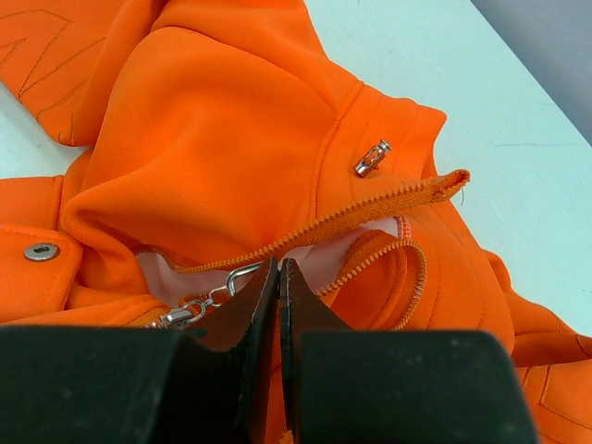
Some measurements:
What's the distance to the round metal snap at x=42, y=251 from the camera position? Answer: The depth is 16.6 centimeters.
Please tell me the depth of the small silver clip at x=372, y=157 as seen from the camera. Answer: 19.1 centimeters, roughly.
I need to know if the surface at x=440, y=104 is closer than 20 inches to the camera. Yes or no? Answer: yes
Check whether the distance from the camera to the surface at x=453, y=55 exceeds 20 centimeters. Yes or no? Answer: yes
